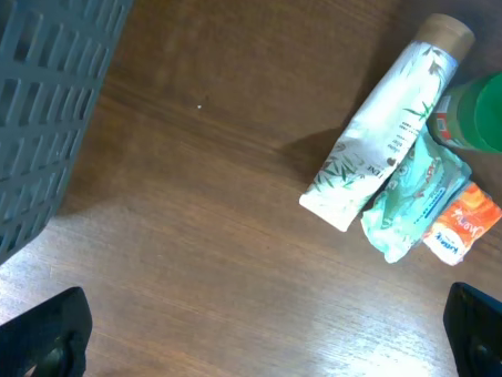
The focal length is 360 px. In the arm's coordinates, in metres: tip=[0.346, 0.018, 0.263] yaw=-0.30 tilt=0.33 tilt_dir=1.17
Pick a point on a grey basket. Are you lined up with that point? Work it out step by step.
Grey basket: at (17, 34)
Going straight down, the gripper lands at: (259, 177)
Gap right in the picture: about -0.119 m
Gap up in the picture: about 0.091 m
Picture right, in the arm's axes = (cos(yaw), sin(yaw)) = (cos(-0.30), sin(-0.30)) = (0.955, -0.296)
Picture up, in the arm's axes = (-sin(yaw), cos(yaw)) = (0.296, 0.955)
Move = gap right * picture right + gap up * picture up = -0.119 * (0.955, -0.296) + 0.091 * (0.296, 0.955) = (-0.087, 0.122) m
Goal = tip + move = (0.346, 0.018) + (-0.087, 0.122) = (0.259, 0.140) m
Length of the move = sqrt((-0.087)^2 + 0.122^2) = 0.150 m
Lined up (within 0.02 m)? 0.150 >= 0.02, so no
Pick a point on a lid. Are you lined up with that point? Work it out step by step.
Lid: at (444, 32)
Going straight down, the gripper lands at: (259, 177)
Gap right in the picture: about 0.157 m
Gap up in the picture: about 0.132 m
Picture right, in the arm's axes = (cos(yaw), sin(yaw)) = (cos(-0.30), sin(-0.30)) = (0.955, -0.296)
Picture up, in the arm's axes = (-sin(yaw), cos(yaw)) = (0.296, 0.955)
Move = gap right * picture right + gap up * picture up = 0.157 * (0.955, -0.296) + 0.132 * (0.296, 0.955) = (0.189, 0.080) m
Goal = tip + move = (0.346, 0.018) + (0.189, 0.080) = (0.535, 0.098) m
Length of the move = sqrt(0.189^2 + 0.080^2) = 0.205 m
Lined up (within 0.02 m)? 0.205 >= 0.02, so no
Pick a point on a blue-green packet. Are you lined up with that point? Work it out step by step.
Blue-green packet: at (432, 173)
Going straight down, the gripper lands at: (259, 177)
Gap right in the picture: about 0.159 m
Gap up in the picture: about 0.010 m
Picture right, in the arm's axes = (cos(yaw), sin(yaw)) = (cos(-0.30), sin(-0.30)) = (0.955, -0.296)
Picture up, in the arm's axes = (-sin(yaw), cos(yaw)) = (0.296, 0.955)
Move = gap right * picture right + gap up * picture up = 0.159 * (0.955, -0.296) + 0.010 * (0.296, 0.955) = (0.155, -0.038) m
Goal = tip + move = (0.346, 0.018) + (0.155, -0.038) = (0.501, -0.020) m
Length of the move = sqrt(0.155^2 + (-0.038)^2) = 0.160 m
Lined up (within 0.02 m)? 0.160 >= 0.02, so no
